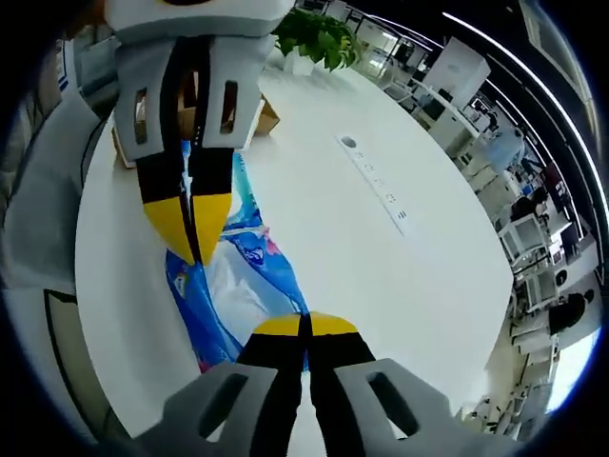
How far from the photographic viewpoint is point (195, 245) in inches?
4.04

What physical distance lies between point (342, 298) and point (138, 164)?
0.263 metres

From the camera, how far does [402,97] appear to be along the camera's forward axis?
6.962 ft

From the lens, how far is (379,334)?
0.244 metres

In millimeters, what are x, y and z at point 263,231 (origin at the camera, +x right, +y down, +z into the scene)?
(-32, 5, 150)

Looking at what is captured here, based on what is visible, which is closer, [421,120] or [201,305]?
[201,305]

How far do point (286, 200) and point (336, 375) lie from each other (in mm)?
275

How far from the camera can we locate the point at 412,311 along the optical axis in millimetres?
276

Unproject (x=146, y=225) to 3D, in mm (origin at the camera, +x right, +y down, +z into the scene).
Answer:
(-227, 1, 220)

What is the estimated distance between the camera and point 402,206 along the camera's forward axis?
1.274ft

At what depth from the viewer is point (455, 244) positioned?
39.7 cm

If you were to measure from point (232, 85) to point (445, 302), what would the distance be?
1.467 ft

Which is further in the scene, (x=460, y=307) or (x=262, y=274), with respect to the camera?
(x=460, y=307)

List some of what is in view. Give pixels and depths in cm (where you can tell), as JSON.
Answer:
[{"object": "brown cardboard shoe box", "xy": [267, 118], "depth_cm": 32.4}, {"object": "potted plant", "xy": [319, 43]}, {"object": "pack", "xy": [233, 286], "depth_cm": 11.8}, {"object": "power strip", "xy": [376, 181], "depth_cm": 40.2}]

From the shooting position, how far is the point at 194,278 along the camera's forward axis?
0.340 ft

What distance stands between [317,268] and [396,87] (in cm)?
297.2

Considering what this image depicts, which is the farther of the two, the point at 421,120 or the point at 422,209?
the point at 421,120

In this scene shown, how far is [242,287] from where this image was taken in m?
0.119
